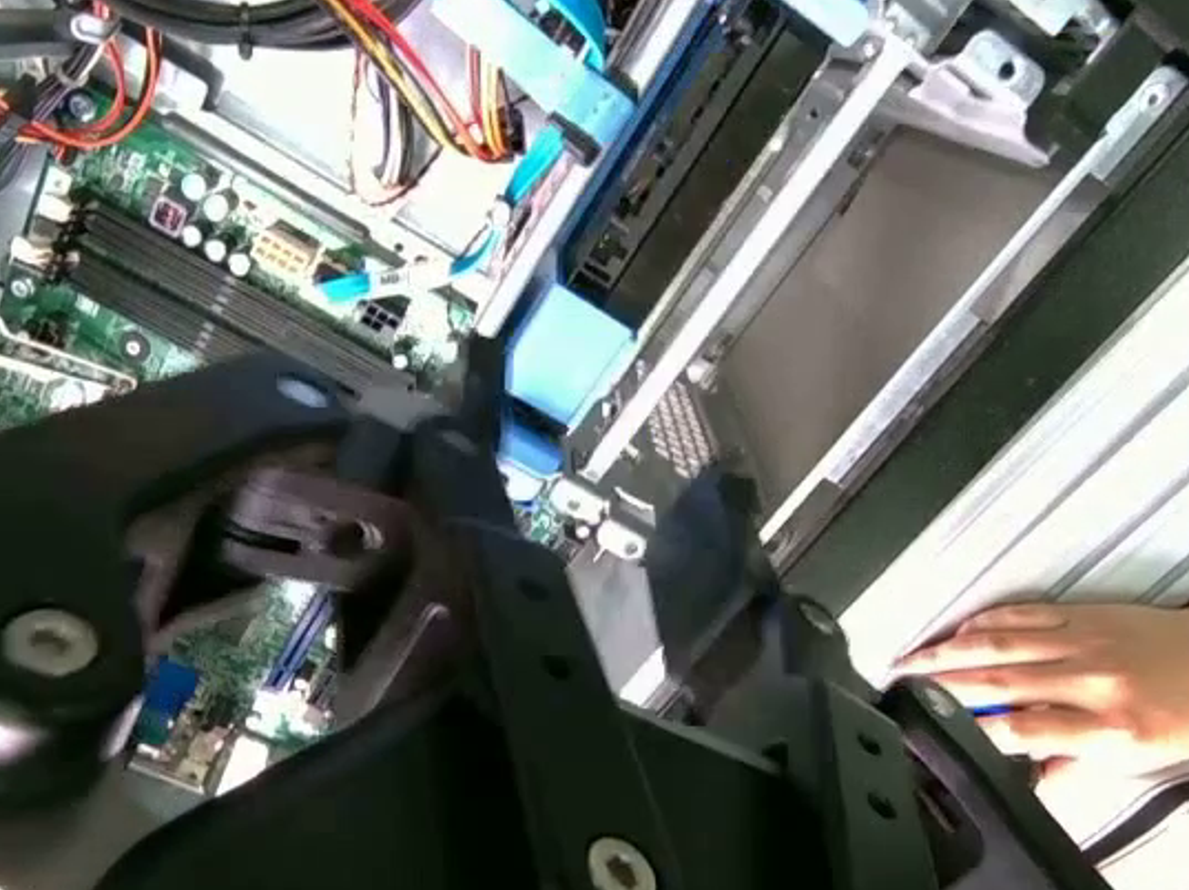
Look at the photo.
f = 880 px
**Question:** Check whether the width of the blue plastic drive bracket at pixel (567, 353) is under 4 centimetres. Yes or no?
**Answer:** Yes.

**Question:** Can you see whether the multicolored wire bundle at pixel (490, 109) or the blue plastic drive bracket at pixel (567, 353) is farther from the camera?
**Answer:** The multicolored wire bundle.

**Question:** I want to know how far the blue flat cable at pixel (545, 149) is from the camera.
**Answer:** 24.1 centimetres.

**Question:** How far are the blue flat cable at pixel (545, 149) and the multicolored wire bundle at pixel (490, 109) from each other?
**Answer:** 2.1 centimetres.

